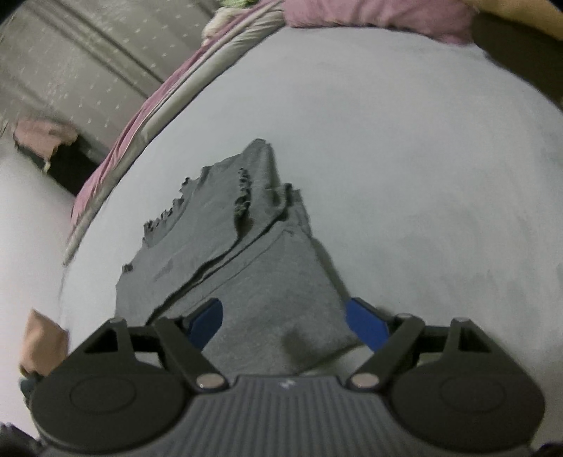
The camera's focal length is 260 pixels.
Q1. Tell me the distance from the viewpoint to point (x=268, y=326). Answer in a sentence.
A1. Seen from the camera, point (x=268, y=326) lies at a depth of 20.3 cm.

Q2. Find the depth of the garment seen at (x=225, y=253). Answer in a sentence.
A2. Measured from the camera, the garment seen at (x=225, y=253) is 27.0 cm away.

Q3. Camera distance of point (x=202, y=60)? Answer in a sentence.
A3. Point (x=202, y=60) appears at a camera distance of 71.7 cm.

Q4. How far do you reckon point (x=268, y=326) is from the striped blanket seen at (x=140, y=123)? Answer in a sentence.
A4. Measured in 3D, the distance from point (x=268, y=326) to the striped blanket seen at (x=140, y=123) is 98.9 cm.

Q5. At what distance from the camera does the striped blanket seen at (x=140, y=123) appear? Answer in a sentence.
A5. The estimated depth of the striped blanket seen at (x=140, y=123) from the camera is 82.7 cm.

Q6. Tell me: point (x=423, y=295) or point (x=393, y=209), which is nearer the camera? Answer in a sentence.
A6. Of the two, point (x=423, y=295) and point (x=393, y=209), the one nearest the camera is point (x=423, y=295).

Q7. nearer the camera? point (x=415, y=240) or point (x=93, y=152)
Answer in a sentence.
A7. Of point (x=415, y=240) and point (x=93, y=152), the shallower in depth is point (x=415, y=240).

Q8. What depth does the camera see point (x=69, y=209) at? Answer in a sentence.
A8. As far as I can tell, point (x=69, y=209) is 183.1 cm from the camera.

